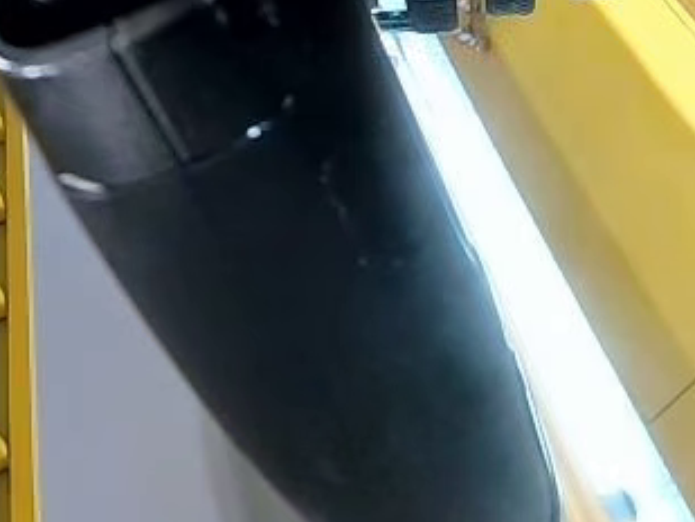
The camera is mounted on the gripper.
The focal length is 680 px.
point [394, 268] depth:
66 millimeters.
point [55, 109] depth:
59 millimeters.
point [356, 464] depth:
80 millimeters.
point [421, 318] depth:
70 millimeters.
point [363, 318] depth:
68 millimeters.
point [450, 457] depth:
81 millimeters.
